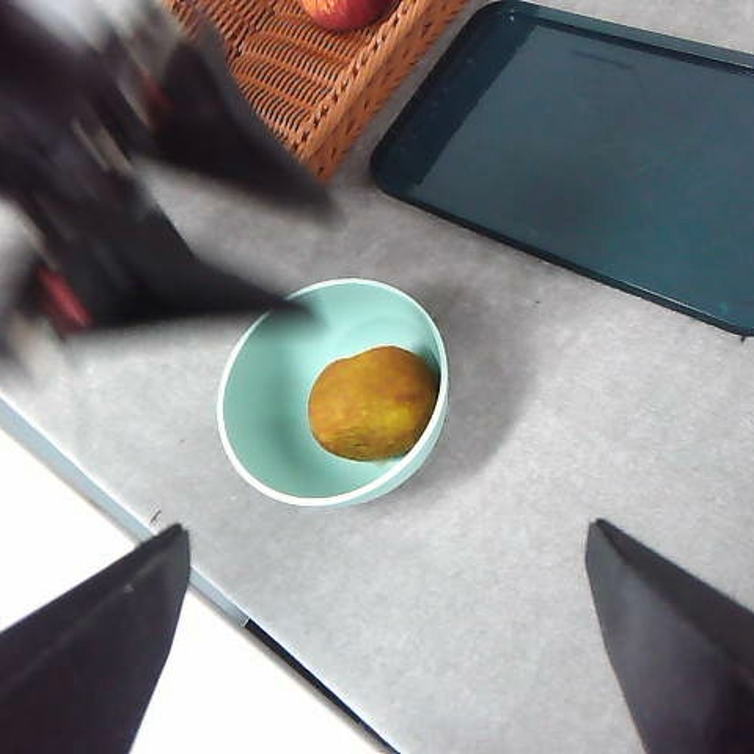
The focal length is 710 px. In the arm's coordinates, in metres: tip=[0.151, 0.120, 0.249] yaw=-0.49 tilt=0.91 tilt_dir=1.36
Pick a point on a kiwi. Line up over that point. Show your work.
Kiwi: pixel (373, 402)
Spot straight below the gripper: (557, 673)
Offset right in the picture ≈ -0.068 m
Offset up in the picture ≈ 0.118 m
Picture right, in the arm's axes = (cos(yaw), sin(yaw)) = (cos(-0.49), sin(-0.49)) = (0.882, -0.471)
Picture up, in the arm's axes = (-sin(yaw), cos(yaw)) = (0.471, 0.882)
Move = offset right · picture right + offset up · picture up = -0.068 · (0.882, -0.471) + 0.118 · (0.471, 0.882) = (-0.004, 0.136) m
New position = tip + move = (0.151, 0.120) + (-0.004, 0.136) = (0.147, 0.256) m
Distance to move = √((-0.004)² + 0.136²) = 0.136 m
Lined up before moving (within 0.02 m)? 0.136 ≥ 0.02, so no
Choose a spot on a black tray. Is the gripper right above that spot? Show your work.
Black tray: pixel (627, 157)
Spot straight below the gripper: (557, 673)
Offset right in the picture ≈ 0.070 m
Offset up in the picture ≈ 0.271 m
Picture right, in the arm's axes = (cos(yaw), sin(yaw)) = (cos(-0.49), sin(-0.49)) = (0.882, -0.471)
Picture up, in the arm's axes = (-sin(yaw), cos(yaw)) = (0.471, 0.882)
Move = offset right · picture right + offset up · picture up = 0.070 · (0.882, -0.471) + 0.271 · (0.471, 0.882) = (0.189, 0.206) m
New position = tip + move = (0.151, 0.120) + (0.189, 0.206) = (0.340, 0.326) m
Distance to move = √(0.189² + 0.206²) = 0.280 m
Lined up (within 0.02 m)? 0.280 ≥ 0.02, so no
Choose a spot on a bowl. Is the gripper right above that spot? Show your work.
Bowl: pixel (258, 412)
Spot straight below the gripper: (557, 673)
Offset right in the picture ≈ -0.140 m
Offset up in the picture ≈ 0.129 m
Picture right, in the arm's axes = (cos(yaw), sin(yaw)) = (cos(-0.49), sin(-0.49)) = (0.882, -0.471)
Picture up, in the arm's axes = (-sin(yaw), cos(yaw)) = (0.471, 0.882)
Move = offset right · picture right + offset up · picture up = -0.140 · (0.882, -0.471) + 0.129 · (0.471, 0.882) = (-0.063, 0.180) m
New position = tip + move = (0.151, 0.120) + (-0.063, 0.180) = (0.088, 0.300) m
Distance to move = √((-0.063)² + 0.180²) = 0.191 m
Lined up (within 0.02 m)? 0.191 ≥ 0.02, so no
